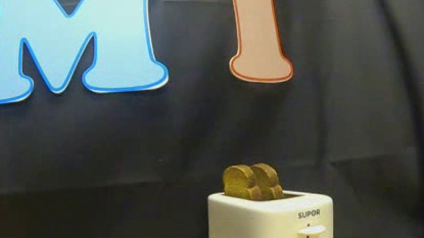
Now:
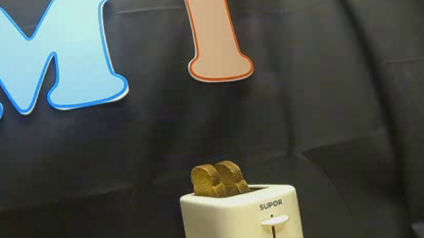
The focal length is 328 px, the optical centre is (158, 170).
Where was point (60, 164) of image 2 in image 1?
[88, 150]
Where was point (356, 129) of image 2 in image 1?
[386, 145]
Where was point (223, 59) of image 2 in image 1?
[264, 59]
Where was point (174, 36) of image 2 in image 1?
[217, 30]
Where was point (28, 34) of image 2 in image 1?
[67, 11]
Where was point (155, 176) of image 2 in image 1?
[184, 171]
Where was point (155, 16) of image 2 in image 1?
[201, 8]
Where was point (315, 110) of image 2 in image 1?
[349, 121]
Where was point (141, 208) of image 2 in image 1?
[165, 203]
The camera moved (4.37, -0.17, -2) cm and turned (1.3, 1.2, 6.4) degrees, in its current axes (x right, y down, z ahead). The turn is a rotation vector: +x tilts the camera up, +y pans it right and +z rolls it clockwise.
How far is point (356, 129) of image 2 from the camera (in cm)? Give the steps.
Match in image 1: (386, 145)
Lens distortion: too large to triangulate
Depth ~ 60.5 cm
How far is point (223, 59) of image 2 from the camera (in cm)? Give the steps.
Match in image 1: (264, 59)
Lens distortion: too large to triangulate
Depth ~ 70.9 cm
